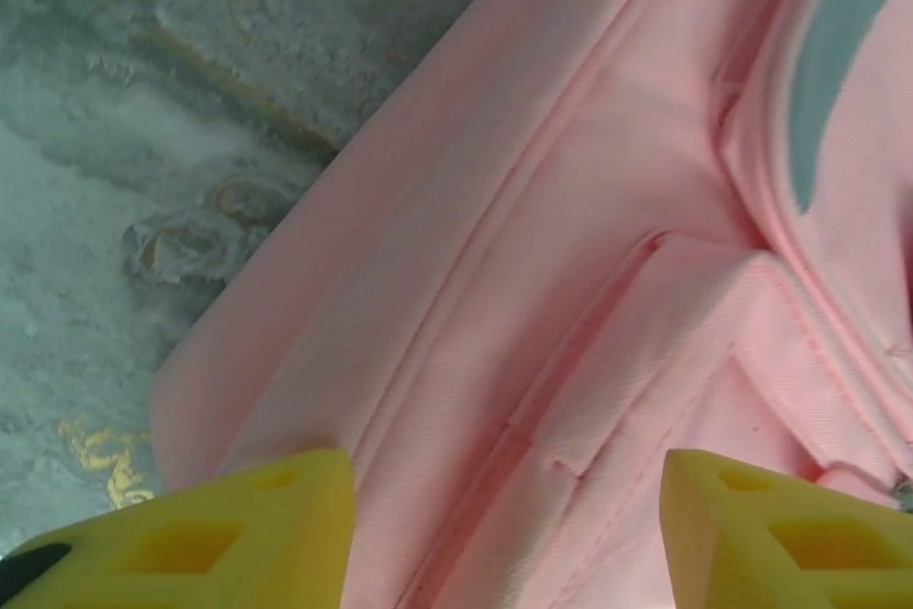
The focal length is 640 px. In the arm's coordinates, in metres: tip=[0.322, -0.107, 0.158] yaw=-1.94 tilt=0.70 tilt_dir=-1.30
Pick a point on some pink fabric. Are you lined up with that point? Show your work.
Pink fabric: at (620, 261)
Where the gripper would land if it went straight down: (438, 442)
Error right in the picture ≈ 0.042 m
Error up in the picture ≈ 0.029 m
Picture right, in the arm's axes = (cos(yaw), sin(yaw)) = (cos(-1.94), sin(-1.94)) = (-0.361, -0.933)
Picture up, in the arm's axes = (-sin(yaw), cos(yaw)) = (0.933, -0.361)
Move = error right × picture right + error up × picture up = 0.042 × (-0.361, -0.933) + 0.029 × (0.933, -0.361) = (0.012, -0.050) m
Target = tip + move = (0.322, -0.107) + (0.012, -0.050) = (0.334, -0.157) m
Length of the move = √(0.012² + (-0.050)²) = 0.051 m
Lined up (within 0.02 m)? 0.051 ≥ 0.02, so no
